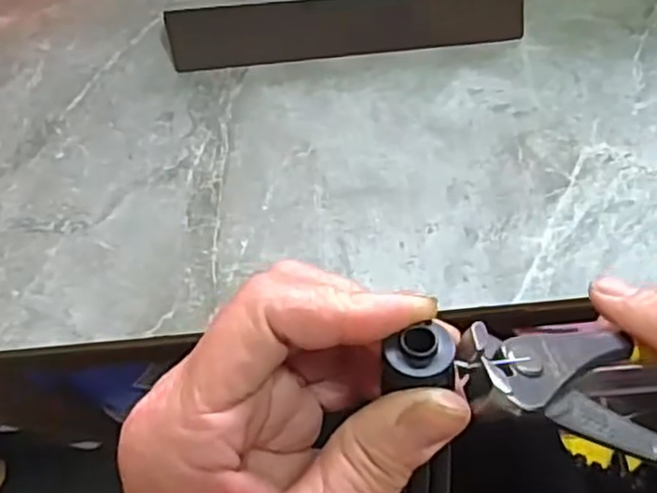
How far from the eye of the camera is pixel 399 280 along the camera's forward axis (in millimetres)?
394

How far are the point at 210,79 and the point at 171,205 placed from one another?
85 millimetres

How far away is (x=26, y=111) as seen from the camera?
17.02 inches

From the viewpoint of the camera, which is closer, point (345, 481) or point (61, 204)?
point (345, 481)

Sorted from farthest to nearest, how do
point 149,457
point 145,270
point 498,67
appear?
point 498,67 > point 145,270 > point 149,457

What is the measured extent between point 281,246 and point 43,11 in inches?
8.75

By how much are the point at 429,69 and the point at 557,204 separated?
11.4 cm

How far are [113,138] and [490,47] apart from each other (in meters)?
0.238

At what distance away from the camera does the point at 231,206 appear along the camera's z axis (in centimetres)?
41.0

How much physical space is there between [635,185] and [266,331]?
30.7 centimetres

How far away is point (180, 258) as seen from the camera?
1.311 feet

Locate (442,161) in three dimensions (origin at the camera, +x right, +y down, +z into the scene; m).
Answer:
(0.068, -0.051, 0.418)

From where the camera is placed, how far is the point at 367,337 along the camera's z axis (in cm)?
18.6

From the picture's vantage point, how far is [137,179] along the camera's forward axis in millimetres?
416

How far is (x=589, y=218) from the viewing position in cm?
40.4

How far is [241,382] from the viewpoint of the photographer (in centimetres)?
18.0

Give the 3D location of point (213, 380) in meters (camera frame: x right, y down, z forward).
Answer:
(-0.028, 0.033, 0.178)

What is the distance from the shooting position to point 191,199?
0.411 meters

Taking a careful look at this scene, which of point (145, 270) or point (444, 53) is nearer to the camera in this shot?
point (145, 270)

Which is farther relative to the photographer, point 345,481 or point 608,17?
point 608,17

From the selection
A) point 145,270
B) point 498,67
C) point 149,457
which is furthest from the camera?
point 498,67

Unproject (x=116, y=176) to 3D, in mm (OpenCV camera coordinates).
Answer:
(-122, -41, 416)

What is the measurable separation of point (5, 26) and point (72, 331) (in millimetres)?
205
